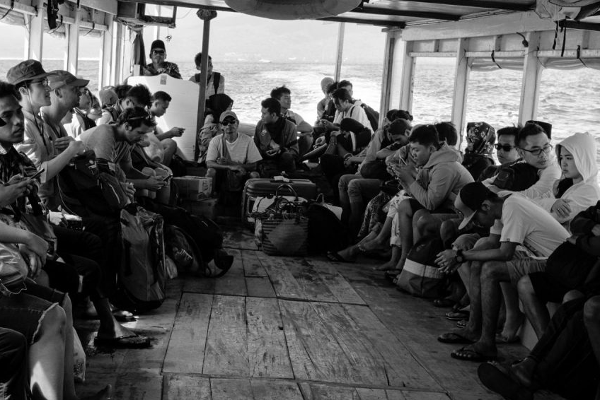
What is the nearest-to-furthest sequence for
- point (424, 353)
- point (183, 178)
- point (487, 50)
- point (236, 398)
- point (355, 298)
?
1. point (236, 398)
2. point (424, 353)
3. point (355, 298)
4. point (183, 178)
5. point (487, 50)

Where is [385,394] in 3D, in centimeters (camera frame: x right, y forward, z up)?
(40, 351, -90)

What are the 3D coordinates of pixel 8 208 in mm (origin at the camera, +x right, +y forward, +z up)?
(-1220, 3159, -37)

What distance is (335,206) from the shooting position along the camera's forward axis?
25.4 ft

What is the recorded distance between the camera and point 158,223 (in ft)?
15.4

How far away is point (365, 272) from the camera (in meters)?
6.33

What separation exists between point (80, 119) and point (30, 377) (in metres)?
4.99

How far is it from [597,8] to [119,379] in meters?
3.71

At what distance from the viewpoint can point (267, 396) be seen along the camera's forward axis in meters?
3.36

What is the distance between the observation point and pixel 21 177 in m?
3.15

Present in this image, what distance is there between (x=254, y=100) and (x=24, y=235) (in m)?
36.9

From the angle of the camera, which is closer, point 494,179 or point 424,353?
point 424,353

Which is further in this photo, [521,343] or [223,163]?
[223,163]

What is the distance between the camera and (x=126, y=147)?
514 centimetres

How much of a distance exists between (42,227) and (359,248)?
3.73 m

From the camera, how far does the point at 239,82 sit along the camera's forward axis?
4524 centimetres

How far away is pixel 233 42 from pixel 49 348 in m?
64.5

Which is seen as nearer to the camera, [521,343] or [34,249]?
[34,249]

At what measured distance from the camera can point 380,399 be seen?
11.3 ft

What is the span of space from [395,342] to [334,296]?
1.07m

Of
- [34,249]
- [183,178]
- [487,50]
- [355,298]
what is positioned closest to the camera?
[34,249]

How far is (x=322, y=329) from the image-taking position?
14.8 ft

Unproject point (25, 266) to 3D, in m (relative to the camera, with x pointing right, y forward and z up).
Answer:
(-1.00, 2.75, -0.24)
